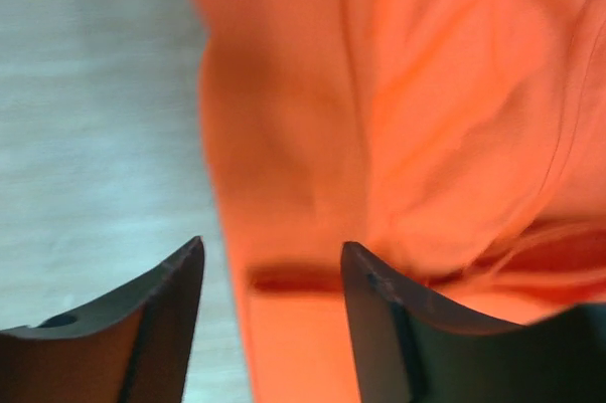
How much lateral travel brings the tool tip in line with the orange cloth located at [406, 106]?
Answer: right by 54 mm
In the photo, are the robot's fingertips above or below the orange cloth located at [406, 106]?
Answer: below
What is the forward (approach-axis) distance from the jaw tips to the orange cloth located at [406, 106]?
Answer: approx. 53 mm
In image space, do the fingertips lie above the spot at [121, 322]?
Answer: yes
